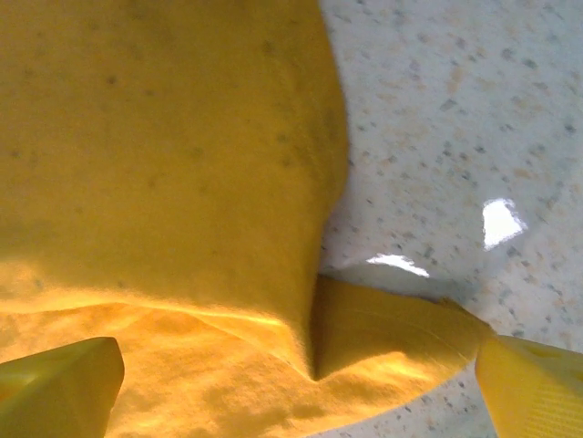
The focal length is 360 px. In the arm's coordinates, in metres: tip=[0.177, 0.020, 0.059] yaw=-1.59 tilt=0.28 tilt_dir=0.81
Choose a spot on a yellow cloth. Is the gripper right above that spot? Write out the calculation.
Yellow cloth: at (173, 131)
Going straight down, the gripper lands at: (314, 305)
Gap right in the picture ≈ -0.053 m
Gap up in the picture ≈ 0.056 m
Picture right, in the arm's axes = (cos(yaw), sin(yaw)) = (cos(-1.59), sin(-1.59)) = (-0.019, -1.000)
Picture up, in the arm's axes = (-sin(yaw), cos(yaw)) = (1.000, -0.019)
Move = gap right × picture right + gap up × picture up = -0.053 × (-0.019, -1.000) + 0.056 × (1.000, -0.019) = (0.057, 0.052) m
Goal = tip + move = (0.177, 0.020) + (0.057, 0.052) = (0.234, 0.072) m
Distance to move = √(0.057² + 0.052²) = 0.077 m
Lined up (within 0.02 m)? 0.077 ≥ 0.02, so no
